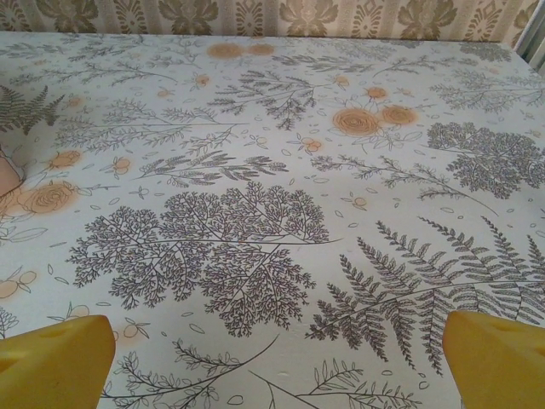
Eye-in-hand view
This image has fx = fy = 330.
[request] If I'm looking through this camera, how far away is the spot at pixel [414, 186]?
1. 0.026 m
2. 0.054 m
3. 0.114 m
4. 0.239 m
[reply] 4. 0.239 m
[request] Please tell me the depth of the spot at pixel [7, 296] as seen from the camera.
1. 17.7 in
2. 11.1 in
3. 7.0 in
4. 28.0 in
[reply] 3. 7.0 in
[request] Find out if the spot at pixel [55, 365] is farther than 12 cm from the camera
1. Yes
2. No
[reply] 2. No
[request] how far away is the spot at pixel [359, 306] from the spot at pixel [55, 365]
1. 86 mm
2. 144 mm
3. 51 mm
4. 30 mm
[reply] 2. 144 mm
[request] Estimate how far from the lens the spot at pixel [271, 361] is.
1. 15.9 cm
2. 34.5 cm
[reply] 1. 15.9 cm
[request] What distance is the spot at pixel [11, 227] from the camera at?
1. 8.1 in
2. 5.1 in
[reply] 1. 8.1 in
